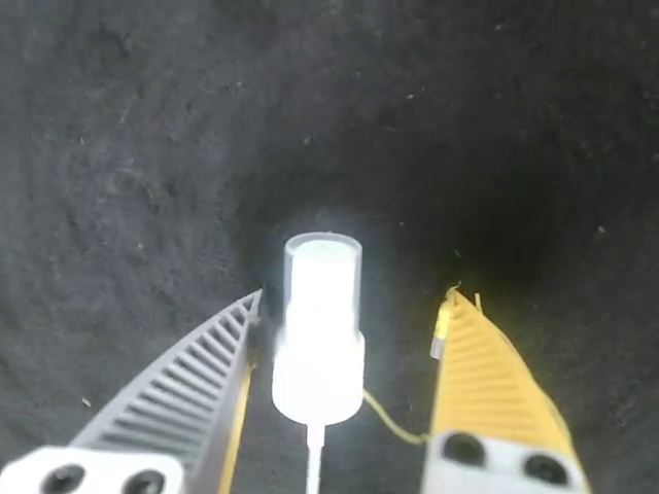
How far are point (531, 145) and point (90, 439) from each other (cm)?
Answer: Best guess: 10.5cm.
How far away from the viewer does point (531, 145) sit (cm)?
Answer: Maybe 10.4cm.
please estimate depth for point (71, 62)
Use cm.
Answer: It's 9.9cm away.
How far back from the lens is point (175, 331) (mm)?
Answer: Approximately 126mm.
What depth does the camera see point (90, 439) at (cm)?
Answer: Somewhere near 8.0cm.
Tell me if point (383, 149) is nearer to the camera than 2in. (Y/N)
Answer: N.
